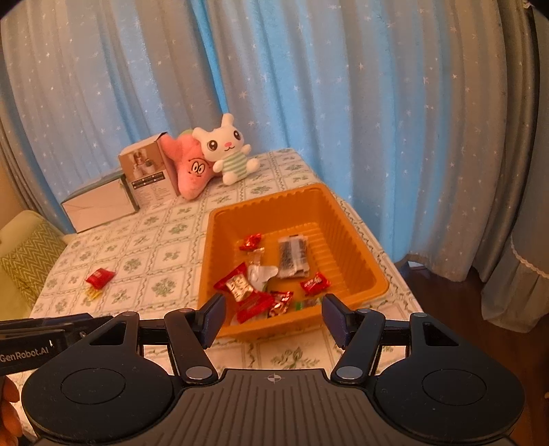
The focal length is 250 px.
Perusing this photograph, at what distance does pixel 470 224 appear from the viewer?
888 millimetres

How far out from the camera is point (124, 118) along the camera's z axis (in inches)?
34.70

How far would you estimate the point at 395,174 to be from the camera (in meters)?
0.901

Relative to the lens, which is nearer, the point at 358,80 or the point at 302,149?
the point at 358,80

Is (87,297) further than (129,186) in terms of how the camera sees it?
No

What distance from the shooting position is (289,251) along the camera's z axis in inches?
15.61

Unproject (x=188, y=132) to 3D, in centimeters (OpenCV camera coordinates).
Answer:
(-25.1, -31.2, 69.3)

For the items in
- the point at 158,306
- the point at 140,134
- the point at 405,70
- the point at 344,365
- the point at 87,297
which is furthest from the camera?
the point at 140,134

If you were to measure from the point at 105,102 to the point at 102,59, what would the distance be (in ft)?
0.665

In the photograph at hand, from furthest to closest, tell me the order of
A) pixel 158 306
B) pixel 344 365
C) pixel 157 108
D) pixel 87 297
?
pixel 157 108 → pixel 87 297 → pixel 158 306 → pixel 344 365

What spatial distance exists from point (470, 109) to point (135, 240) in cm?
117.9

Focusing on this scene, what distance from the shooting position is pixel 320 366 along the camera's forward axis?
264 mm

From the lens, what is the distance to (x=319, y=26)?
61.7 cm

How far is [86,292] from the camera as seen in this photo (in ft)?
1.490

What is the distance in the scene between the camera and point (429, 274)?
118.7 centimetres

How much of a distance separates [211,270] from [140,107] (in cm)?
84.9

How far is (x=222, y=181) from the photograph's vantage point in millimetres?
735

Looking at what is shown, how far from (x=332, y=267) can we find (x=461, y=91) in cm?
88.1

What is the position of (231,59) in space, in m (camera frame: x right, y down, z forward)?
(-0.131, -0.567, 0.669)

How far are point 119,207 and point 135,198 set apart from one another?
5.8cm

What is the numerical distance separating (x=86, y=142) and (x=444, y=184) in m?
1.622

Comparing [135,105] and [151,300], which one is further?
[135,105]

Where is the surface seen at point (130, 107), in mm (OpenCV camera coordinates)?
(-598, -548, 861)
